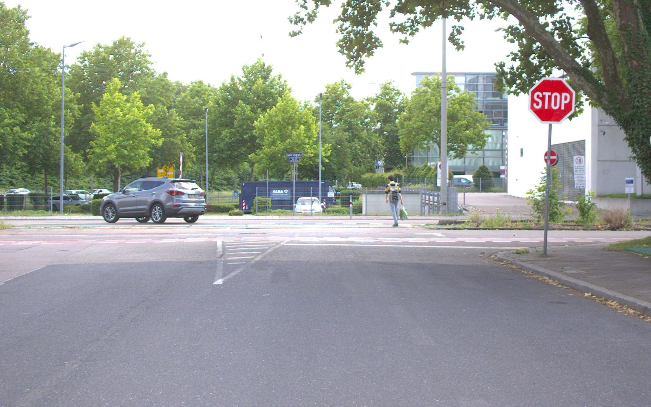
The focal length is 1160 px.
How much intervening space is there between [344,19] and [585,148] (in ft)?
127

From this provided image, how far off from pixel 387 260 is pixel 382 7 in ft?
28.5

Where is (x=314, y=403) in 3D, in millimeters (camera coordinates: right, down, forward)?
(-61, 1395, 8002)

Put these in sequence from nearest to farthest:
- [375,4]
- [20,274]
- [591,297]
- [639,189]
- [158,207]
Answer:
[591,297] < [20,274] < [375,4] < [158,207] < [639,189]

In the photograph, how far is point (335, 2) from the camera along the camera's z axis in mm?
25832

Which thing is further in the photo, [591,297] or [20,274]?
[20,274]

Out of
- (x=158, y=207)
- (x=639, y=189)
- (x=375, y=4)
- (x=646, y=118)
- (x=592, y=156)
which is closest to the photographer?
(x=646, y=118)

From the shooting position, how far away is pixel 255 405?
7868 mm

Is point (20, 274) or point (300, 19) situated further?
point (300, 19)

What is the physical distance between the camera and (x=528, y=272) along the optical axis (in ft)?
67.0

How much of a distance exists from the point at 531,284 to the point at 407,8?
11.3 meters

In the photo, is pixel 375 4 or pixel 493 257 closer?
pixel 493 257

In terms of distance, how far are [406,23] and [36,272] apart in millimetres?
12348

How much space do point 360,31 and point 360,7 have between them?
60 centimetres

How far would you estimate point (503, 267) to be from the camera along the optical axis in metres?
21.2

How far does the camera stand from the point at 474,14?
89.7 ft

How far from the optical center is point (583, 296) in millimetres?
16342

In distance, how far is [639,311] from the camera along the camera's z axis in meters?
14.4

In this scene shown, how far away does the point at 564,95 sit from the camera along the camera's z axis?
74.4 feet

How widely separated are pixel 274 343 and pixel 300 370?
1.54m

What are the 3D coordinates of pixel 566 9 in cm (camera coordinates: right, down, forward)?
(585, -453, 2790)

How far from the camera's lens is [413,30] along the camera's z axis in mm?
28255

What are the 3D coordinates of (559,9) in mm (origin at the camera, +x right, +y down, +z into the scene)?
(5647, -4516, 27818)
